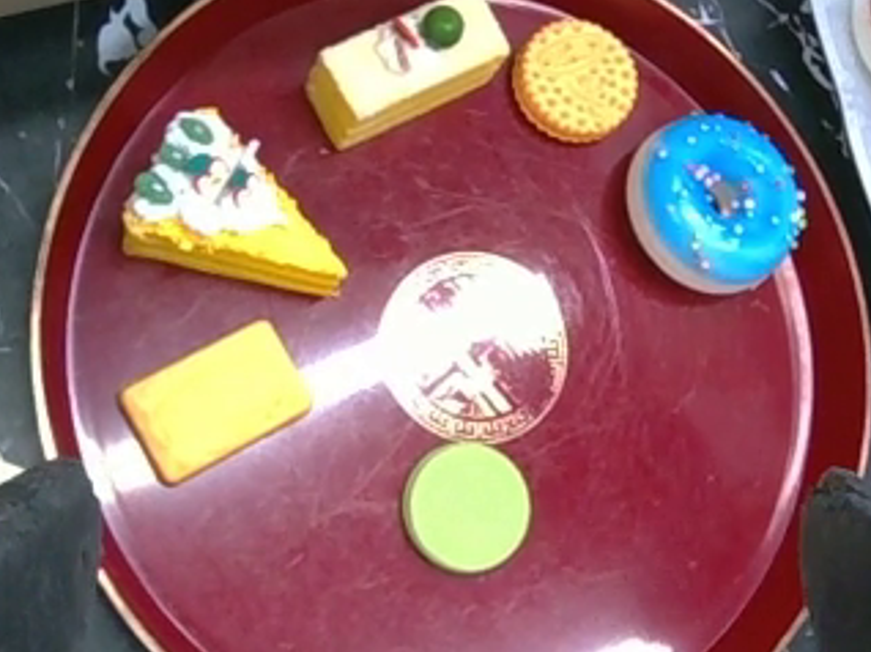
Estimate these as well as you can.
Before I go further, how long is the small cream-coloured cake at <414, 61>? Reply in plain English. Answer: About 2.8 in.
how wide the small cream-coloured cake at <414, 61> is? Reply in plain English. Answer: My estimate is 1.3 in.
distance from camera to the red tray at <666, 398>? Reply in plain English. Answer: It's 17.6 in away.
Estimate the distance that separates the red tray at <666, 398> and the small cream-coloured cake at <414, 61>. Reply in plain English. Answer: Somewhere around 6.1 in.
